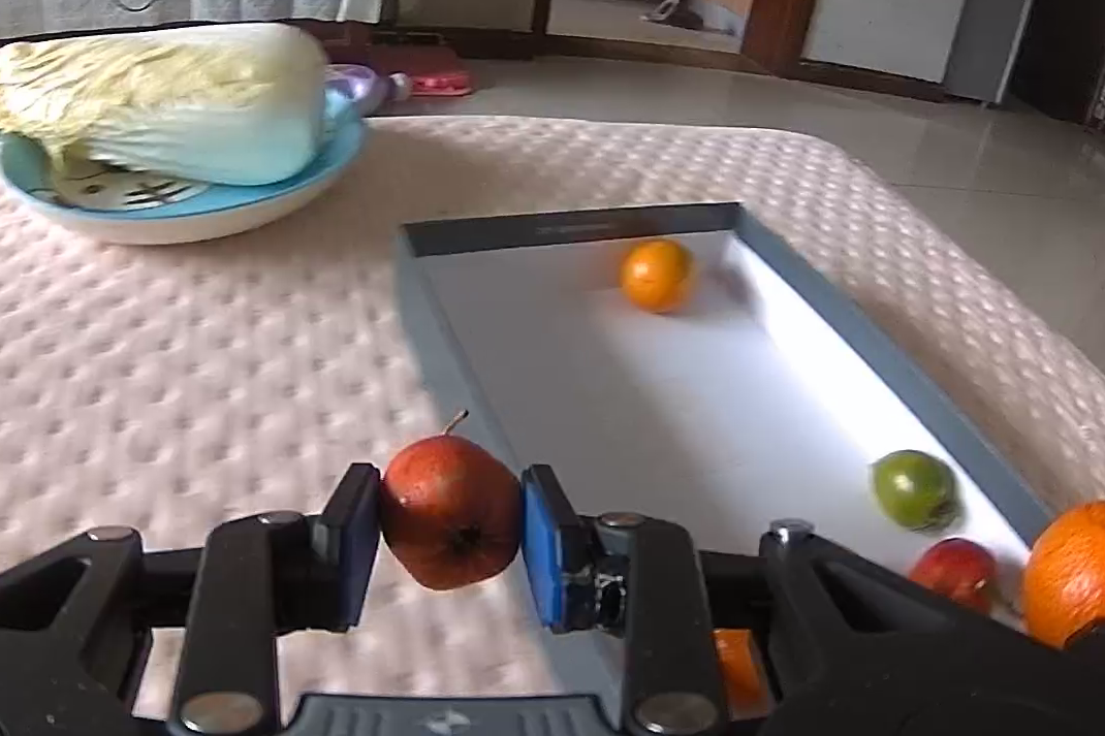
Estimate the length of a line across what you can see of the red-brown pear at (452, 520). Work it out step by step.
True size ≈ 3.0 cm
Opposite edges: (452, 434), (452, 590)
Size in pixels = 590 - 434 = 156 px
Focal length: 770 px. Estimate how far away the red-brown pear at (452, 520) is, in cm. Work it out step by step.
Depth = focal length · true size / size in pixels = 770 · 3.0 / 156 = 14.8 cm
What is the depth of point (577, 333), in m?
0.321
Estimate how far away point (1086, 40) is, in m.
2.728
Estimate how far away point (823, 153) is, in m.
0.551
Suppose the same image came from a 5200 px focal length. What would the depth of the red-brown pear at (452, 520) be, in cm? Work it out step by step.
Depth = focal length · true size / size in pixels = 5200 · 3.0 / 156 = 100.0 cm
